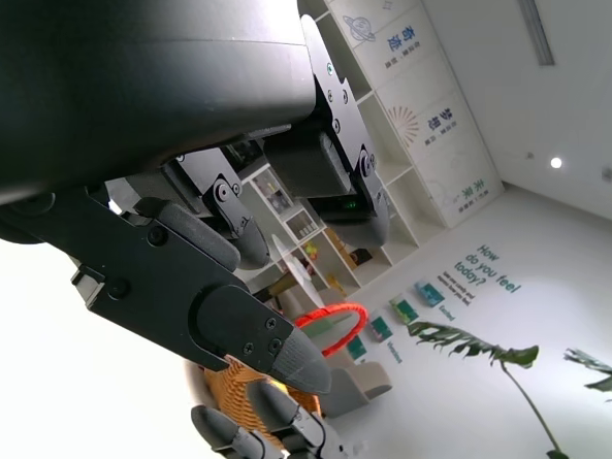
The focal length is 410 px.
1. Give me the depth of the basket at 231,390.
49 centimeters from the camera.
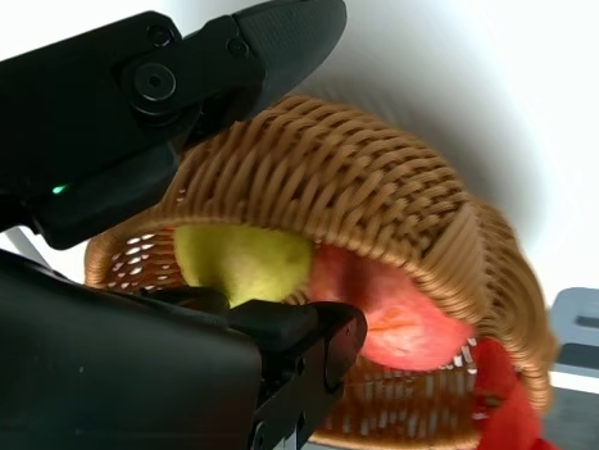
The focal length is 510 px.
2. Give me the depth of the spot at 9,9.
22 centimeters from the camera.
